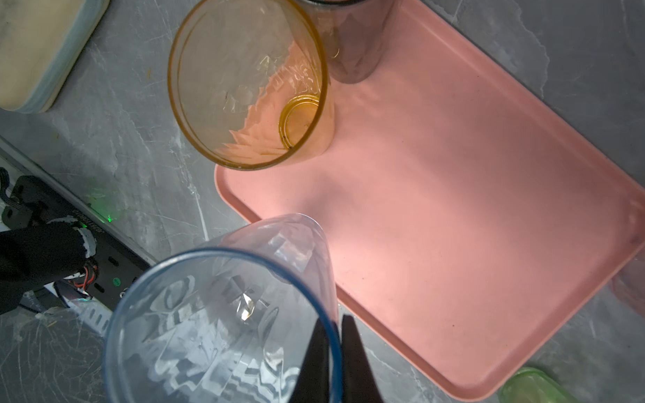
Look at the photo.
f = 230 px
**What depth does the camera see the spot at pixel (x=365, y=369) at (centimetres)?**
It's roughly 6.7 cm from the lens.

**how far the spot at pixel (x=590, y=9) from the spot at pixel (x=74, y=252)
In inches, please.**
It's about 22.9 in.

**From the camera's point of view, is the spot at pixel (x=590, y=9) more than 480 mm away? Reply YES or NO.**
NO.

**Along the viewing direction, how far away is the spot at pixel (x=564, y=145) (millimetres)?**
Close to 222 mm.

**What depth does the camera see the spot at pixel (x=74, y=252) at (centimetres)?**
27.7 cm from the camera.

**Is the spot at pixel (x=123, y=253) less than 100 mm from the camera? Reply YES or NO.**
NO.

